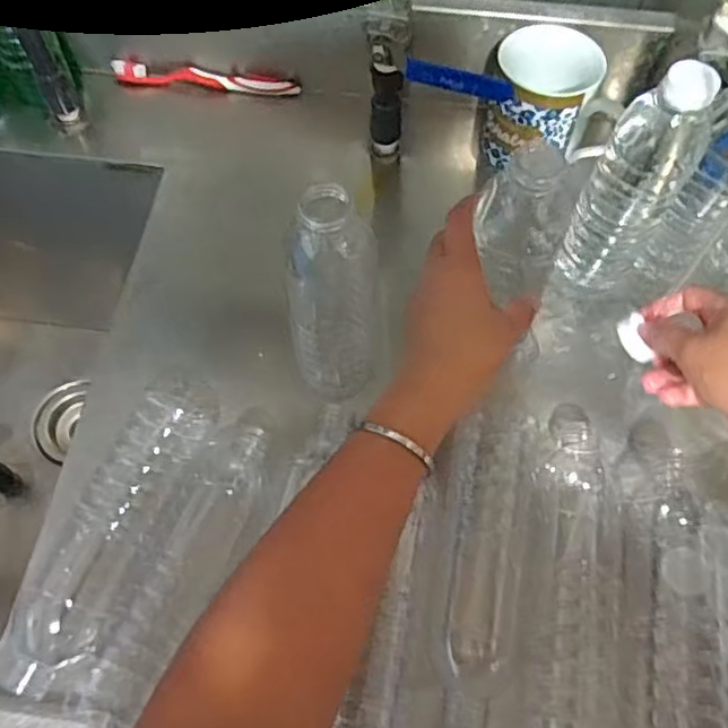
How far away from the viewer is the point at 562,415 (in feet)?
1.80

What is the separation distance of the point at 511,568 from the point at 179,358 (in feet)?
1.00

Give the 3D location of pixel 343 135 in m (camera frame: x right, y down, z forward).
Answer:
(-0.022, -0.238, 0.717)

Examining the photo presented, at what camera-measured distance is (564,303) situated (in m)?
0.59

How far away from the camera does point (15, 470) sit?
888 millimetres

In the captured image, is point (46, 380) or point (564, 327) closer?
point (564, 327)

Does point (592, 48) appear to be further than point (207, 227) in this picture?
No

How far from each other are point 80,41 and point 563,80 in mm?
483

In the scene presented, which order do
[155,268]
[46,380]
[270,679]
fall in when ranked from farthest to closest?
[46,380] → [155,268] → [270,679]

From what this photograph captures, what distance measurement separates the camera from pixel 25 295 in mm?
1032

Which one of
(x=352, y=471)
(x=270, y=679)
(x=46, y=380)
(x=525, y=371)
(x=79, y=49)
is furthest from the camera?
(x=46, y=380)

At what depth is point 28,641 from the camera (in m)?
0.43

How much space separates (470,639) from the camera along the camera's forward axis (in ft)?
1.42

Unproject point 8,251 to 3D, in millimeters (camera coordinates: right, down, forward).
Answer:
(-522, -165, 1011)

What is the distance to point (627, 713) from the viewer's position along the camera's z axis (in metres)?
0.41

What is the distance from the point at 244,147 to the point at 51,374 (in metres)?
0.54

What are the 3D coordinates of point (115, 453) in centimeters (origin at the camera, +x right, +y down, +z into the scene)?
(-17.4, 6.3, 48.3)

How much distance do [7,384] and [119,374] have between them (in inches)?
20.50

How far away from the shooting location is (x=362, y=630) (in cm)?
33.2

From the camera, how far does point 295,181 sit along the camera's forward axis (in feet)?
2.34

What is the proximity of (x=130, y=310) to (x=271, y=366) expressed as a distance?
0.14 metres

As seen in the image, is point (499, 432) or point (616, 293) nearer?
point (499, 432)

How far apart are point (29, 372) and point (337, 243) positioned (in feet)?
2.53
